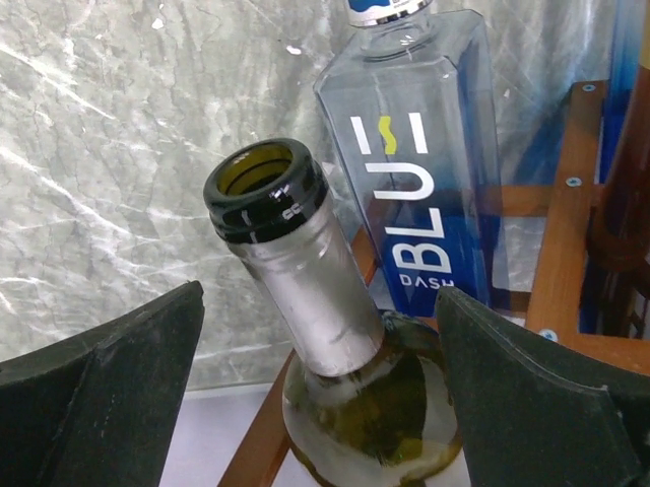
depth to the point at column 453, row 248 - 21 cm
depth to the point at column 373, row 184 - 20 cm
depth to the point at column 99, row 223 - 25 cm
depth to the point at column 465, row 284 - 23 cm
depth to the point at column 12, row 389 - 7 cm
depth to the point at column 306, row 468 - 17 cm
